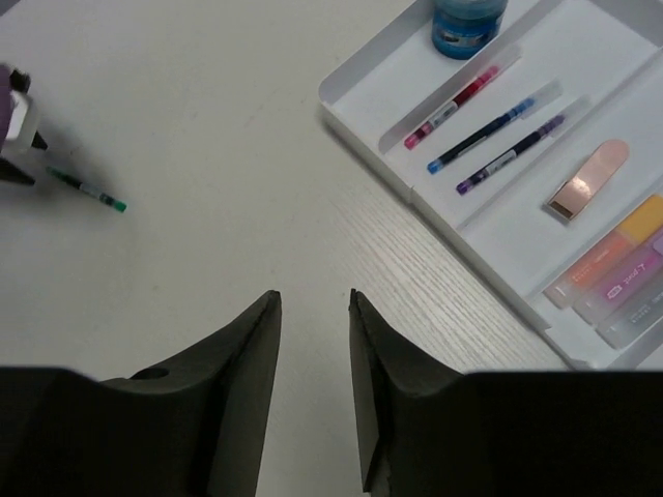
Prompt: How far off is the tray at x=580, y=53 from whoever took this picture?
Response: 37.5 centimetres

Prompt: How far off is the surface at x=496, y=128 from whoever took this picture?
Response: 37.0 centimetres

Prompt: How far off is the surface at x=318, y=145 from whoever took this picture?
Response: 40.5 centimetres

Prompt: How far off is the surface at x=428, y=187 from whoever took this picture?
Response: 37.1 centimetres

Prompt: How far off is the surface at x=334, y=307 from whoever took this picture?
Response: 36.7 centimetres

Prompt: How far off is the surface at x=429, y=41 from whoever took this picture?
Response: 40.7 centimetres

